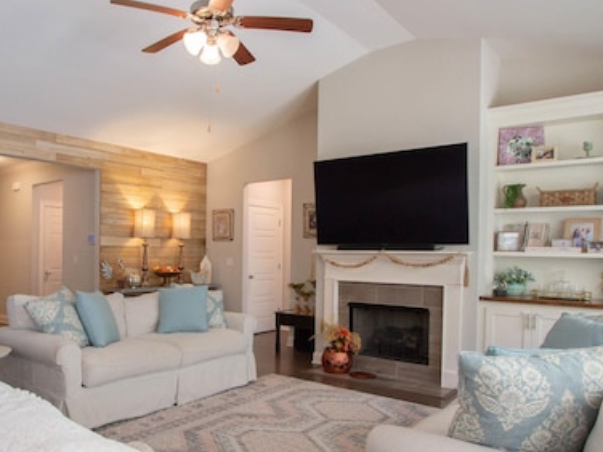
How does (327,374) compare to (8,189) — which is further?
(8,189)

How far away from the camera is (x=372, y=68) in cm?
534

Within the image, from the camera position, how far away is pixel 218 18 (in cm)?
302

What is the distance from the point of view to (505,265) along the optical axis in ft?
16.5

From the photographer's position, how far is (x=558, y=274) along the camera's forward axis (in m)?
4.81

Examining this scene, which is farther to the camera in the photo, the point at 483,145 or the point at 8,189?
the point at 8,189

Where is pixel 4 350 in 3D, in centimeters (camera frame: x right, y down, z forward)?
(-208, 87, 326)

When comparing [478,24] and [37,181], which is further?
[37,181]

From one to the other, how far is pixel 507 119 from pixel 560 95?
0.51 m

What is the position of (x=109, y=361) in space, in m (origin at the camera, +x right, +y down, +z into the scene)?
(-1.33, 0.94, 3.31)

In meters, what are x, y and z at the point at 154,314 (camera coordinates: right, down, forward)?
(-1.32, 0.80, 4.33)

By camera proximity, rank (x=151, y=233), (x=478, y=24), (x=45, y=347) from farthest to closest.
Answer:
(x=151, y=233) > (x=478, y=24) > (x=45, y=347)

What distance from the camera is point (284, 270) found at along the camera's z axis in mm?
7824

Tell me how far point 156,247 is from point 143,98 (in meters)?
2.23

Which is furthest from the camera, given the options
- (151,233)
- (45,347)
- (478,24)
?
(151,233)

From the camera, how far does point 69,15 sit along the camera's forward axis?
3781 millimetres

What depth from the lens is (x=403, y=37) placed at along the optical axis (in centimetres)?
505

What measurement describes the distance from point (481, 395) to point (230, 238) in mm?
5884

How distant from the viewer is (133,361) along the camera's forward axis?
11.3ft

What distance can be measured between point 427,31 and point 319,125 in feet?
4.67

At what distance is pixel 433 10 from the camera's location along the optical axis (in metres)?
4.29

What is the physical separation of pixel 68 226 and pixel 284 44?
12.4ft

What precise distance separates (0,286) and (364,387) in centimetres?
620
